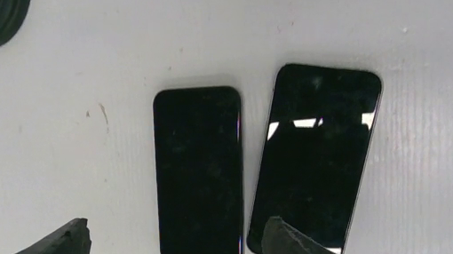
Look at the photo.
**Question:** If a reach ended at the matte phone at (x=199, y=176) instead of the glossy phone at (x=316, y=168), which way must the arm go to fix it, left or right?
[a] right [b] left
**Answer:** a

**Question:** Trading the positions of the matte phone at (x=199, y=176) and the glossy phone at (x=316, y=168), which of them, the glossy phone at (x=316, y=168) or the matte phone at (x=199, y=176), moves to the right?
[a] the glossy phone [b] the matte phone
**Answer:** b

